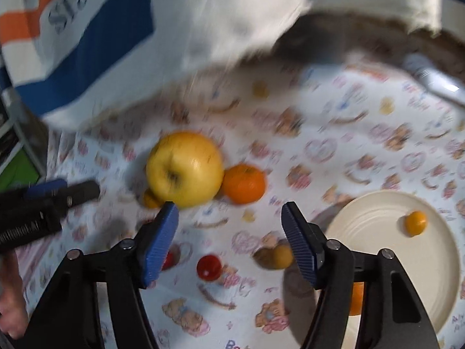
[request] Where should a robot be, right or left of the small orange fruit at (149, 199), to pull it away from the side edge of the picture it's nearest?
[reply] Right.
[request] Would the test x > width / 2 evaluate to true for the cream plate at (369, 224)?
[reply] Yes.
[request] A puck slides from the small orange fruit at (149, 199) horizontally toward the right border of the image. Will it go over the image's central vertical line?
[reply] Yes.
